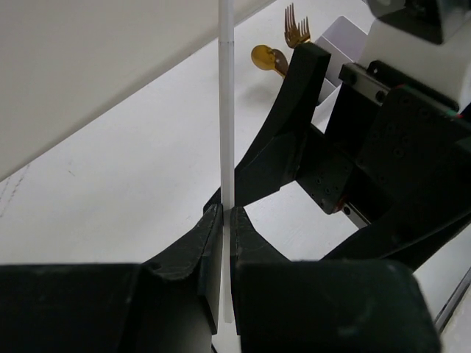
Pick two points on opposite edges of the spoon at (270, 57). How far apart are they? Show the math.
Physical span ≈ 3.9 cm
Edge pixels: (266, 70), (273, 49)
Apparent span = √((273 − 266)² + (70 − 49)²) = 22 px
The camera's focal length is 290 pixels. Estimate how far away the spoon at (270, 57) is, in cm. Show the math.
Depth = focal length × physical span ÷ apparent span = 290 × 3.9 ÷ 22 = 51.4 cm
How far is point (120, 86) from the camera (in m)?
0.563
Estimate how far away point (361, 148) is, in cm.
16.0
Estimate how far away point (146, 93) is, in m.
0.591
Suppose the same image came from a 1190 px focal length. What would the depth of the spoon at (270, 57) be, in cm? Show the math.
Depth = focal length × physical span ÷ apparent span = 1190 × 3.9 ÷ 22 = 211.0 cm
